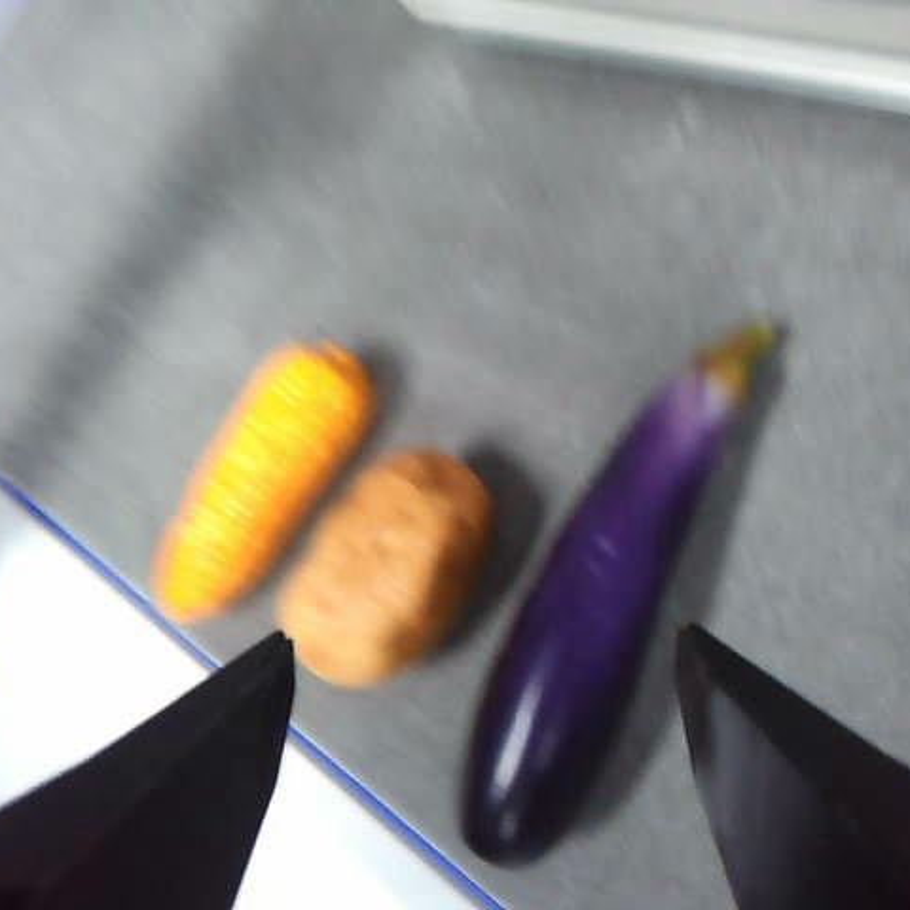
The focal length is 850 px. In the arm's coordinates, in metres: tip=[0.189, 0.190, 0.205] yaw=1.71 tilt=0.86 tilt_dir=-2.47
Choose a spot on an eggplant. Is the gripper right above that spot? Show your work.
Eggplant: pixel (601, 590)
Going straight down, the gripper lands at: (778, 716)
Error right in the picture ≈ -0.042 m
Error up in the picture ≈ 0.037 m
Picture right, in the arm's axes = (cos(yaw), sin(yaw)) = (cos(1.71), sin(1.71)) = (-0.139, 0.990)
Picture up, in the arm's axes = (-sin(yaw), cos(yaw)) = (-0.990, -0.139)
Move = error right · picture right + error up · picture up = -0.042 · (-0.139, 0.990) + 0.037 · (-0.990, -0.139) = (-0.031, -0.047) m
New position = tip + move = (0.189, 0.190) + (-0.031, -0.047) = (0.158, 0.143) m
Distance to move = √((-0.031)² + (-0.047)²) = 0.056 m
Lined up (within 0.02 m)? 0.056 ≥ 0.02, so no
